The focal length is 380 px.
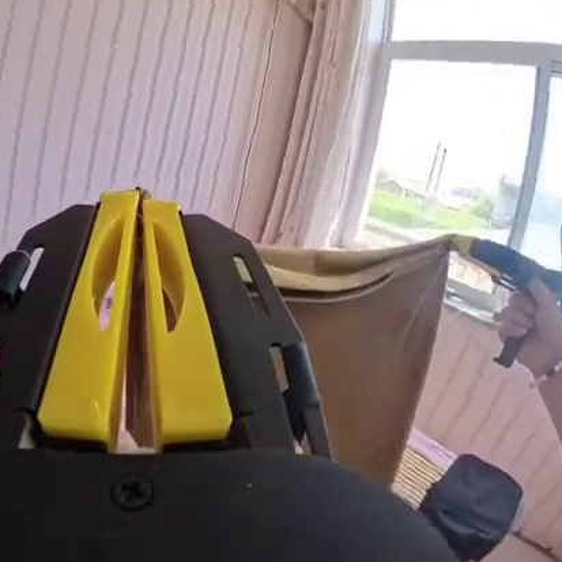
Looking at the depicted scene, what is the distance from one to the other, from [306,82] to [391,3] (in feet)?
3.388

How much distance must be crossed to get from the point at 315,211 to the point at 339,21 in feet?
4.509

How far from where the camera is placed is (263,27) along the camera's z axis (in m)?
2.200

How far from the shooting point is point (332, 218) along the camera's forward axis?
106.51 inches

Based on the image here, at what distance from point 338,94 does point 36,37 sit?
6.339ft

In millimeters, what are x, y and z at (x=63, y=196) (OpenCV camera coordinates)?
(-1117, -414, 1729)

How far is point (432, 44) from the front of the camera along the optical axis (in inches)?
95.24

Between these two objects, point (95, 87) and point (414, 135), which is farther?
point (414, 135)

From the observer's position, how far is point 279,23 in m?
2.282

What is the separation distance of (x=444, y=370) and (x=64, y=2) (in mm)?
2766

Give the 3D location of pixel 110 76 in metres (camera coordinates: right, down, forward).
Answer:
(-0.837, -1.045, 1.640)

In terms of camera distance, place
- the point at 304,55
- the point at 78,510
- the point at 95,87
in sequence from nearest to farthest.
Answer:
the point at 78,510
the point at 95,87
the point at 304,55

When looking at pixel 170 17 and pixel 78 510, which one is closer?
pixel 78 510

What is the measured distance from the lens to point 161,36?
1729 mm

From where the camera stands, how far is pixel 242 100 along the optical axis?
230.1cm

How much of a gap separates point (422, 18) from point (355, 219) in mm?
1610

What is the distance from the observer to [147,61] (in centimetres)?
174.5

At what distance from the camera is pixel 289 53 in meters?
2.439

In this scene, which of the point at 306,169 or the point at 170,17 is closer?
the point at 170,17

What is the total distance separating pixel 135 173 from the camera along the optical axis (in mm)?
1976

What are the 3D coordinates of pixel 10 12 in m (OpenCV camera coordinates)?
(-1.172, -1.209, 1.137)

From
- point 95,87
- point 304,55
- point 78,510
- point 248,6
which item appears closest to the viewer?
point 78,510

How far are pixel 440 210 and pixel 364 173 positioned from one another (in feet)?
1.984
